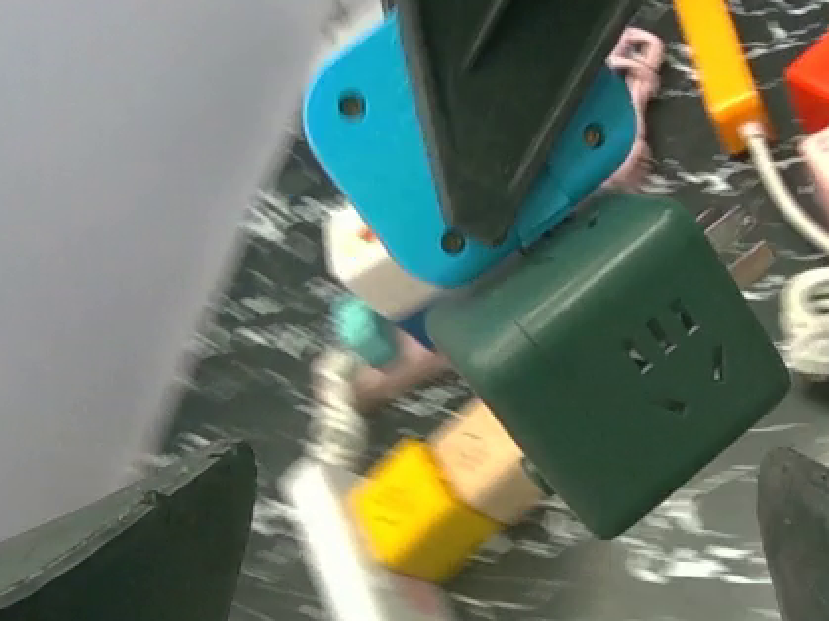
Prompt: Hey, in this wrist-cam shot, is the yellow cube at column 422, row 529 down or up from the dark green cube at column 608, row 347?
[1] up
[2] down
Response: 2

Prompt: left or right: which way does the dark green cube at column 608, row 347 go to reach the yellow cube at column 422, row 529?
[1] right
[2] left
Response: 2

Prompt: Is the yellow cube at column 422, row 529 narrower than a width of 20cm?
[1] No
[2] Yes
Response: 2

